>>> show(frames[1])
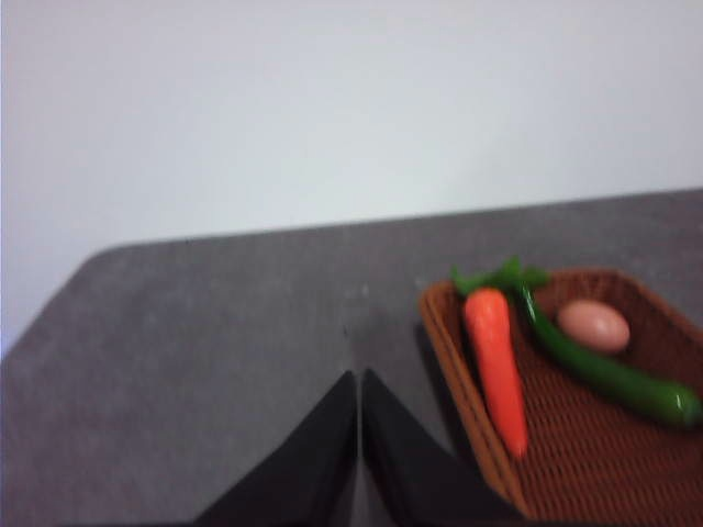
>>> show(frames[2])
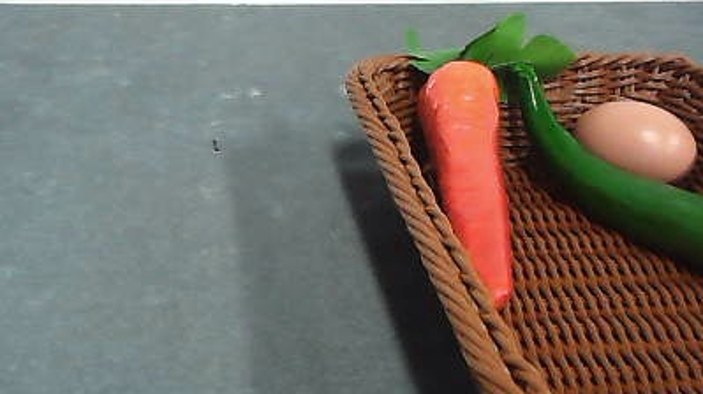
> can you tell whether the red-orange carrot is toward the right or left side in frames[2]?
right
